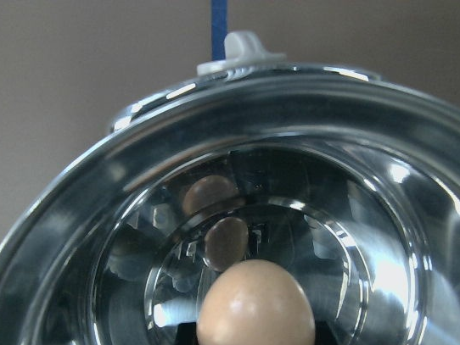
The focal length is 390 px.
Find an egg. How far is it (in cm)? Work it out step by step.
Pixel: (256, 331)
Opposite edges: (197, 333), (314, 333)
Size in the image = 314 - 197 = 117 px
Real size ≈ 4.2 cm
Distance = focal length · real size / size in the image = 390 · 4.2 / 117 = 14.0 cm
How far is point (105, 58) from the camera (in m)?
0.242
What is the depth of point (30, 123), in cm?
24.6
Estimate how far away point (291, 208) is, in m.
0.227
